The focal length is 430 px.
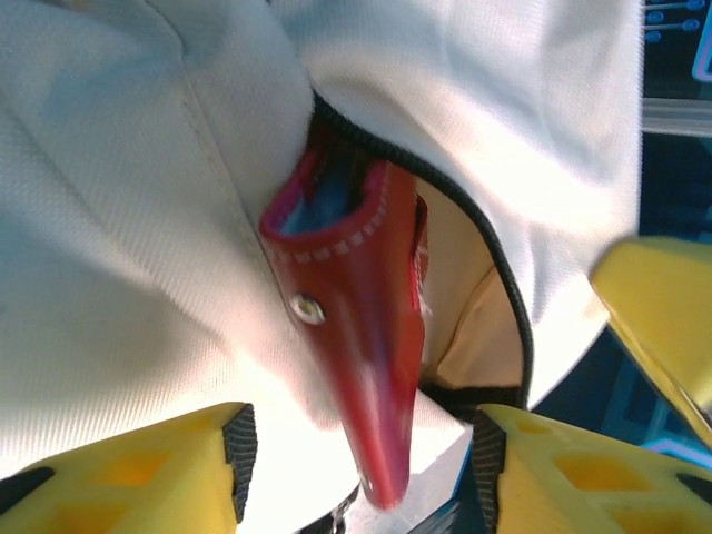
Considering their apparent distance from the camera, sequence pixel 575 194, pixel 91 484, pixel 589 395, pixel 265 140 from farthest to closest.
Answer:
pixel 589 395
pixel 575 194
pixel 265 140
pixel 91 484

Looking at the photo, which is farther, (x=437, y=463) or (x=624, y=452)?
(x=437, y=463)

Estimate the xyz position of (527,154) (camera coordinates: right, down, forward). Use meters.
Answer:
(0.041, -0.027, 0.102)

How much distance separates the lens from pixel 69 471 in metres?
0.06

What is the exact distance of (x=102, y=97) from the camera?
0.08 metres

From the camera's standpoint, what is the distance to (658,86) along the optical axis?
666mm

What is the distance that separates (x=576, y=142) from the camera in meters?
0.11

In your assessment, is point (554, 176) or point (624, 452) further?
point (554, 176)

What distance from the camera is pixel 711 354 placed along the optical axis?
9.9cm

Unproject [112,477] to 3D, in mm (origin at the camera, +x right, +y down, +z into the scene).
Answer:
(-38, 33, 66)

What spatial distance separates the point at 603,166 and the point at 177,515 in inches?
4.71

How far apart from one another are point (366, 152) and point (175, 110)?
0.04 m

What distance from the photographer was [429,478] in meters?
0.57

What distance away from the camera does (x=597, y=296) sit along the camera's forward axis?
0.405 feet

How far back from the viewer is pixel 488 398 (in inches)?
5.79

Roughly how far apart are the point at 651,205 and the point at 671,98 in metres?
0.17

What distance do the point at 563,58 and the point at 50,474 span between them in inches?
5.15

